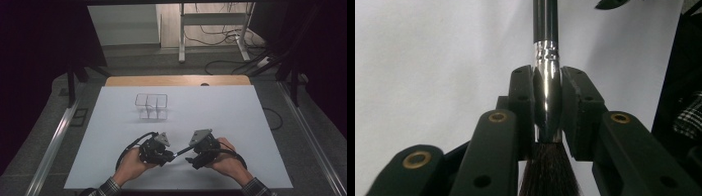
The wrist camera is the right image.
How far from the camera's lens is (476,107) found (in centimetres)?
15.4

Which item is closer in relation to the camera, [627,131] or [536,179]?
[627,131]

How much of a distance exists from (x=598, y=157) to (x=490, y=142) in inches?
1.69

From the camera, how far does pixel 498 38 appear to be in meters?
0.169

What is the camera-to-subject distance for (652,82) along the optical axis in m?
0.178

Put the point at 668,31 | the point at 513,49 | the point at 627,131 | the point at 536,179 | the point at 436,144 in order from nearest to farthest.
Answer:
the point at 627,131
the point at 536,179
the point at 436,144
the point at 513,49
the point at 668,31

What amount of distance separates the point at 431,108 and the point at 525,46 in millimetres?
82

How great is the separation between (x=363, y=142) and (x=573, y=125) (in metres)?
0.136

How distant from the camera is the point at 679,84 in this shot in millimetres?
211

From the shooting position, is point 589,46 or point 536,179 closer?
point 536,179

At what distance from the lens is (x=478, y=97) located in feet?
0.512

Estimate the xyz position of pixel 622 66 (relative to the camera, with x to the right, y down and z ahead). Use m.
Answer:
(0.077, -0.026, 0.177)

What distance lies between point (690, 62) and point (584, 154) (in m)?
0.200

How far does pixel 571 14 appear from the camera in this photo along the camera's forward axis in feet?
0.601

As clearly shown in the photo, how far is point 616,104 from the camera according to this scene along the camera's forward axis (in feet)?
0.550

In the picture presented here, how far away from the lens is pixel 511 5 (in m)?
0.178

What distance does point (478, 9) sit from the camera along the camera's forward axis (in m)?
0.174

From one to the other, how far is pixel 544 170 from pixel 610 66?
116mm

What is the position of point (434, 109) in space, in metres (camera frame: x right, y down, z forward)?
(-0.064, 0.008, 0.150)

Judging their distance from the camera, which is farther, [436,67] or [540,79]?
[436,67]

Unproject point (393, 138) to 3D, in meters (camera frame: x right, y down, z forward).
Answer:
(-0.088, 0.026, 0.143)

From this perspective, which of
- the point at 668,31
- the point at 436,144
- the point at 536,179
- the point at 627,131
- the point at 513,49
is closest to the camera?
the point at 627,131

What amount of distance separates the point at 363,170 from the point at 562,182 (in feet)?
0.412
